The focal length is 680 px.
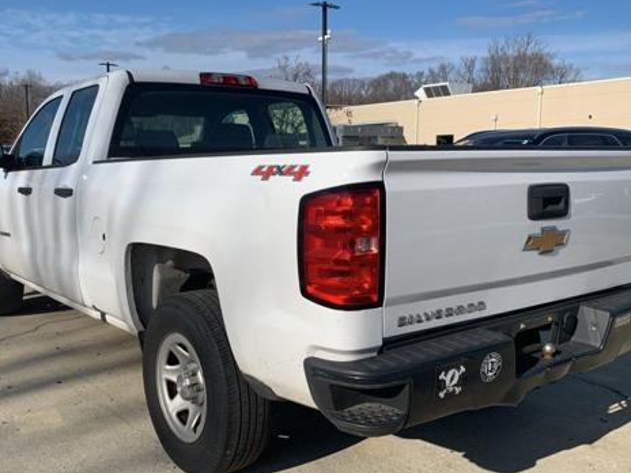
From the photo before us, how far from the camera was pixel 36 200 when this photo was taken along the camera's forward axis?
460cm

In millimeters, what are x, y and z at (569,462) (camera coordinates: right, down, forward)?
(1302, 1164, 3478)

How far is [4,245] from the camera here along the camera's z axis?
5.34 meters

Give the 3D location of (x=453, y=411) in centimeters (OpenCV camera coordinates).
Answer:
(52, 66, 255)

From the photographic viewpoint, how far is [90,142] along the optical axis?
4.00 metres

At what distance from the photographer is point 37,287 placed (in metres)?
4.99

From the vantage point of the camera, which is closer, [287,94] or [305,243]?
[305,243]

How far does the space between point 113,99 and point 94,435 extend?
1.95 metres

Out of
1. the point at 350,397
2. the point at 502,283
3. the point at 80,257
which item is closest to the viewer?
the point at 350,397

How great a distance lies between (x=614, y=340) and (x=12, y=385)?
367 centimetres

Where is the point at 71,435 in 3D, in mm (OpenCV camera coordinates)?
(-1349, 1100, 3657)

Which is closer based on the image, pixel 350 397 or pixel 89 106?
pixel 350 397

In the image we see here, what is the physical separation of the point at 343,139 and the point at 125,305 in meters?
2.84

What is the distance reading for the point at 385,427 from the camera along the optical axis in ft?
7.85

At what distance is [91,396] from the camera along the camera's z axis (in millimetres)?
4239

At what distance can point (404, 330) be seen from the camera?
8.23ft

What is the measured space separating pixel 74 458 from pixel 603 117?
39750 mm

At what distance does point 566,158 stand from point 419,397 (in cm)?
136

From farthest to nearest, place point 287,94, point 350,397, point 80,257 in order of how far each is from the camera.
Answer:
1. point 287,94
2. point 80,257
3. point 350,397

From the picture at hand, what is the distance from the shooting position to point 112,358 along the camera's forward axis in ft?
16.3

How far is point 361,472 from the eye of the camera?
10.8ft

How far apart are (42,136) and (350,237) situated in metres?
3.50
